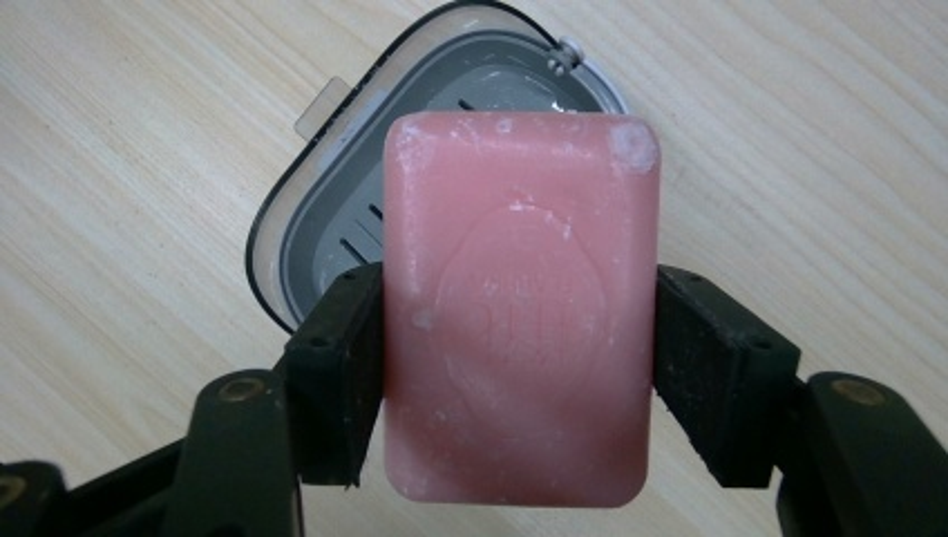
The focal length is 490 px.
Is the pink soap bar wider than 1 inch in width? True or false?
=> True
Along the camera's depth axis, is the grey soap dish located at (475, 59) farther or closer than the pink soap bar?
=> farther
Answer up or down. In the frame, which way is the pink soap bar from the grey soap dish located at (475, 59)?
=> down
